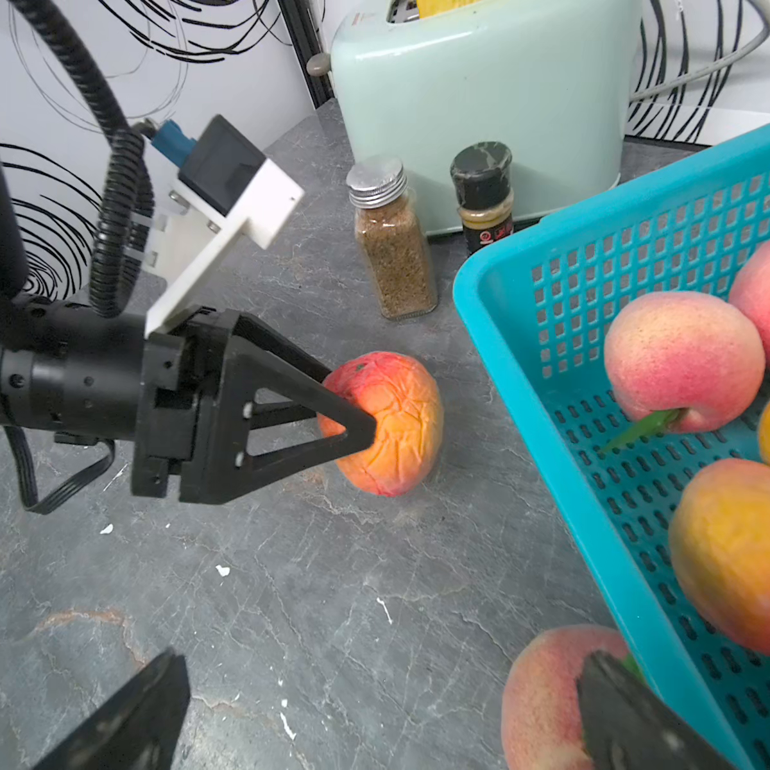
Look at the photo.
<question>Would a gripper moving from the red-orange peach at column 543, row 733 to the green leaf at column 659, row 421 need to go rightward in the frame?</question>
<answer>yes</answer>
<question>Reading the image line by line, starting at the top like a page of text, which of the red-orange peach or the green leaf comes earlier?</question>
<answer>the green leaf</answer>
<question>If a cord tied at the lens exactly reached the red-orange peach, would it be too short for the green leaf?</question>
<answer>yes</answer>
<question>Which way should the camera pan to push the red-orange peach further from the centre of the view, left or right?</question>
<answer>left</answer>
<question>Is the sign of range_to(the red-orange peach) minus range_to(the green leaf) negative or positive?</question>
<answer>negative</answer>
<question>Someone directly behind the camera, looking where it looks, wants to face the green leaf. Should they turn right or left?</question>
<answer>right</answer>
